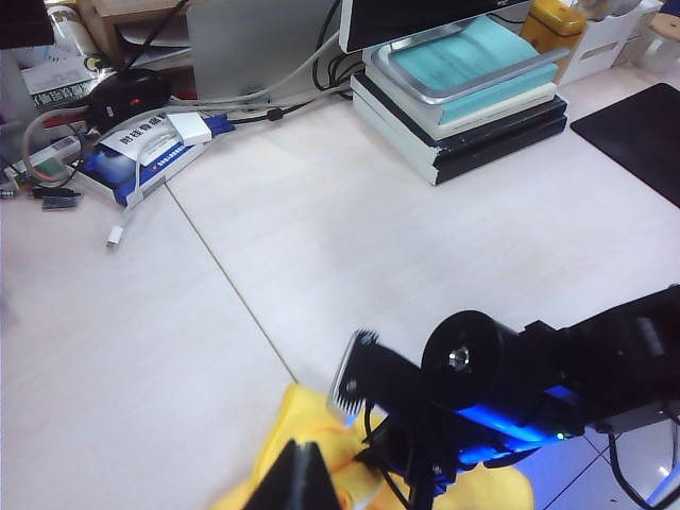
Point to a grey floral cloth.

I can't see the grey floral cloth here.

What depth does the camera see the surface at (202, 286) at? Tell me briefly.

The camera sees the surface at (202, 286) at a depth of 21.3 inches.

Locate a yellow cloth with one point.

(298, 420)

